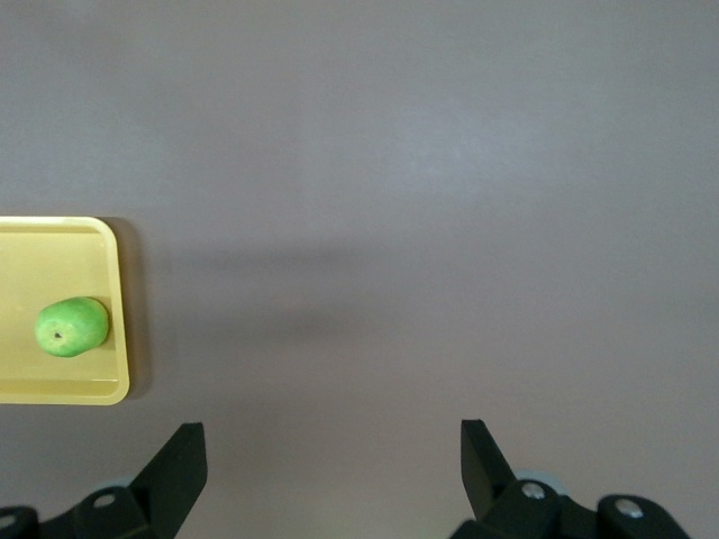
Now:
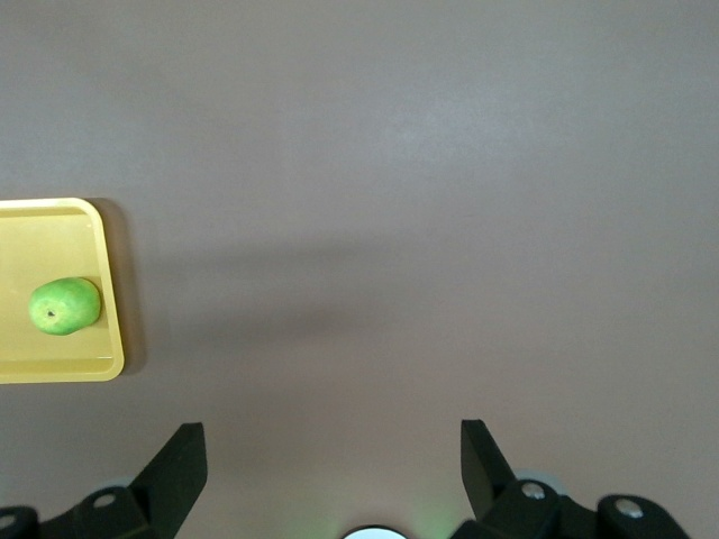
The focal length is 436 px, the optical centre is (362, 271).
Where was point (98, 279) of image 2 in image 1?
[108, 299]
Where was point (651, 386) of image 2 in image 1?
[670, 432]
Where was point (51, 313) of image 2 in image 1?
[58, 335]
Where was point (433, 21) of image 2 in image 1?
[463, 56]
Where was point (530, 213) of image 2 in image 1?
[553, 251]
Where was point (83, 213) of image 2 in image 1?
[97, 233]
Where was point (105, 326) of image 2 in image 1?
[112, 348]
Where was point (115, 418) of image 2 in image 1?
[116, 442]
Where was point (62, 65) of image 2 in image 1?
[85, 83]
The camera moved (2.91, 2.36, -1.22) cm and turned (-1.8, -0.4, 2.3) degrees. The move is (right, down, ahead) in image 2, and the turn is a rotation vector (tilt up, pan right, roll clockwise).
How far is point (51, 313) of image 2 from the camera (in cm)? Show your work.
Same point in image 1: (58, 335)
Lens distortion: small
Without the rotation = (58, 335) rotated by (1.8, 0.4, -2.3) degrees = (66, 333)
Disparity in y = 333 - 313 = 20 px
Pixels from centre = 333 - 271 = 62 px
Depth = (focal length × move down - pixels from centre × move ahead) / disparity = (436 × 2.36 - 62 × (-1.22)) / 20 = (1028.96 - (-75.64)) / 20 = 1104.6 / 20 = 55.2 cm
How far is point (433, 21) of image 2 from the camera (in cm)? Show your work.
Same point in image 1: (463, 56)
Lens distortion: small
Without the rotation = (463, 56) rotated by (1.8, 0.4, -2.3) degrees = (459, 34)
Disparity in x = 459 - 433 = 26 px
Pixels from centre = 459 - 362 = 97 px
Depth = (focal length × move right - pixels from centre × move ahead) / disparity = (436 × 2.91 - 97 × (-1.22)) / 26 = (1268.76 - (-118.34)) / 26 = 1387.1 / 26 = 53.3 cm
